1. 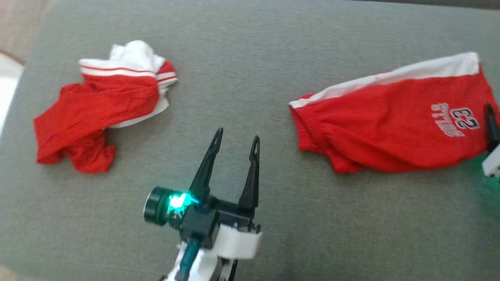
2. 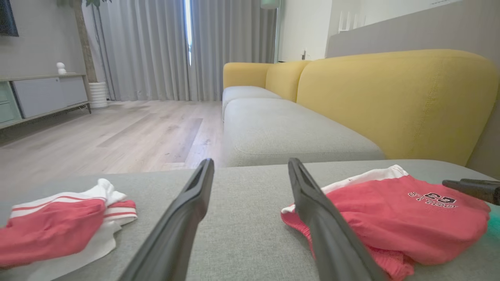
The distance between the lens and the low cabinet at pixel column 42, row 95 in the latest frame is 172 centimeters.
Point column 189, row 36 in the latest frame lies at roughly 321 centimeters from the camera.
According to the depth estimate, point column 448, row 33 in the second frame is 76 centimeters from the camera.
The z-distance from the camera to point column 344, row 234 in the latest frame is 6 centimeters.
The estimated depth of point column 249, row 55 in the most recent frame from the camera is 344 centimeters.
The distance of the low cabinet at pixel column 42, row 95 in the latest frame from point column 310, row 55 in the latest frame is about 269 centimeters.
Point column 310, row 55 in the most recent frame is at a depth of 204 centimeters.
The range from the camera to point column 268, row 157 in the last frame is 60 centimeters.
